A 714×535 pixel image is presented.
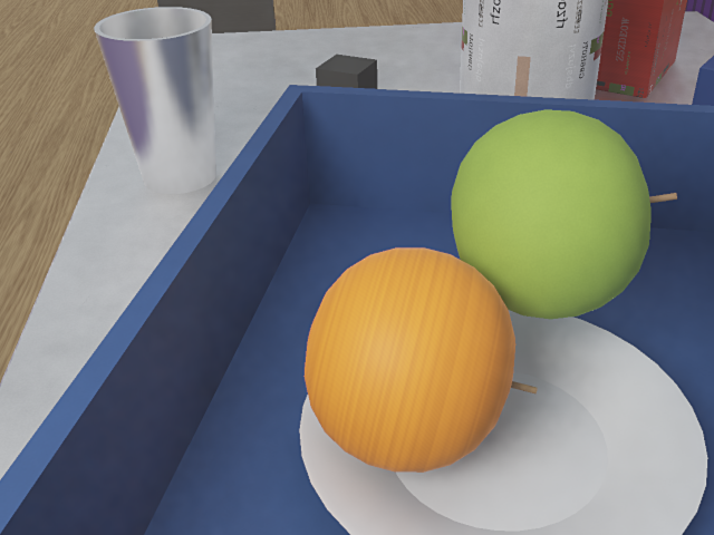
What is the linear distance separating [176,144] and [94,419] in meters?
0.274

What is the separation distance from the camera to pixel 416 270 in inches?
10.59

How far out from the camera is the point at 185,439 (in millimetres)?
320

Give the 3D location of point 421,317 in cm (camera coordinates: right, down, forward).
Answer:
(2.1, 1.6, 25.7)

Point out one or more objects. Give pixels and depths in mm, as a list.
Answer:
- cup (164, 93): 466 mm
- plate (541, 451): 308 mm

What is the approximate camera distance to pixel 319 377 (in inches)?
10.62

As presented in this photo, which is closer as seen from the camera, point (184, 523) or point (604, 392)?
point (184, 523)

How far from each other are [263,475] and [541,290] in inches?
5.04

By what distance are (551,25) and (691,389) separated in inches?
8.86

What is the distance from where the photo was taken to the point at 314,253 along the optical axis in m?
0.441

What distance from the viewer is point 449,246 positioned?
0.442m

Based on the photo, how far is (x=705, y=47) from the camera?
2.363ft

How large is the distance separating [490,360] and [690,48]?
57.7 cm

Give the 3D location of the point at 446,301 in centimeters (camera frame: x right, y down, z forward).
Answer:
(3.0, 1.1, 26.1)

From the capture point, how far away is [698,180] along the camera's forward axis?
43.1 cm

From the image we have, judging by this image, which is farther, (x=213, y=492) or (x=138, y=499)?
(x=213, y=492)

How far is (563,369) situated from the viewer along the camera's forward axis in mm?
342

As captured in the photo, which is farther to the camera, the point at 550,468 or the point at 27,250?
the point at 27,250
